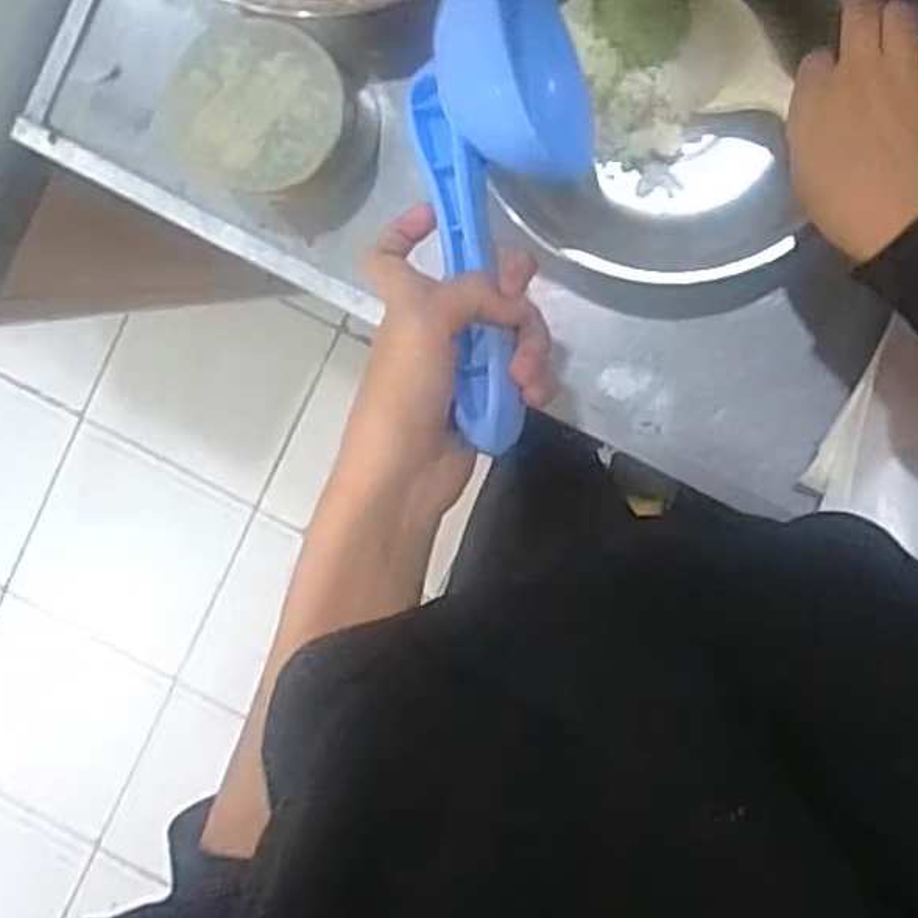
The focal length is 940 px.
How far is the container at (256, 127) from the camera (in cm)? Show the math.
Opposite edges: (175, 68), (375, 177)
Physical span ≈ 12.4 cm
Span in pixels = √((375 - 175)² + (177 - 68)²) = 228 px
Depth = focal length · physical span / span in pixels = 940 · 12.4 / 228 = 51.1 cm
